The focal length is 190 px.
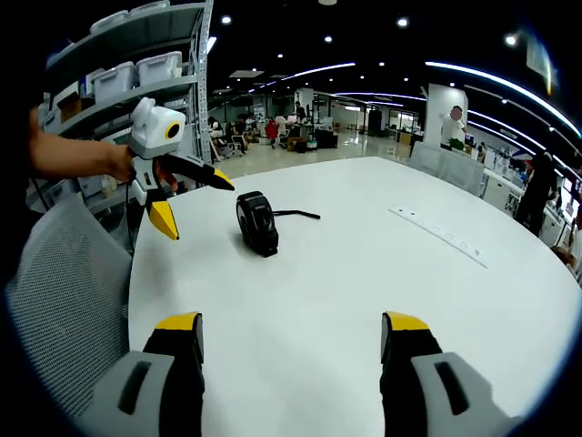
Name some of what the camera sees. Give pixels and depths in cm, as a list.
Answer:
- tape measure (256, 221): 29.4 cm

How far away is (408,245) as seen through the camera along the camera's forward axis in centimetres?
33.1

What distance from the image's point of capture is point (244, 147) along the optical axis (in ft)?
14.850

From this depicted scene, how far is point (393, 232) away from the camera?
1.208 feet

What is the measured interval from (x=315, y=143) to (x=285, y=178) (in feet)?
14.685

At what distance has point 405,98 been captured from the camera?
418.9 centimetres

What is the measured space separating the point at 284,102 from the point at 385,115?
10.860 ft

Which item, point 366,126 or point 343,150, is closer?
point 343,150

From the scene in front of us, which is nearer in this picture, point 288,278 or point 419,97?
point 288,278

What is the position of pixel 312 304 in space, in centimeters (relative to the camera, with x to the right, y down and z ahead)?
(2.4, 9.9, 23.2)

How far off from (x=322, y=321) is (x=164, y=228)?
0.212m

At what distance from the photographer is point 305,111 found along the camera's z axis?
5.211 m

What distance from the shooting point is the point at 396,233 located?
36.4cm

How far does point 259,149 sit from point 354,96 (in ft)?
11.679

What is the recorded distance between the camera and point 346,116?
16.887 feet

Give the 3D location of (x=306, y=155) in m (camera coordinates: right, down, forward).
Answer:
(0.315, -1.650, 4.225)

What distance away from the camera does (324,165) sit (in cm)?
81.2

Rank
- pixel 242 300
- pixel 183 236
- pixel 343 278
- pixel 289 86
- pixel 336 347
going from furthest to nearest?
pixel 289 86, pixel 183 236, pixel 343 278, pixel 242 300, pixel 336 347
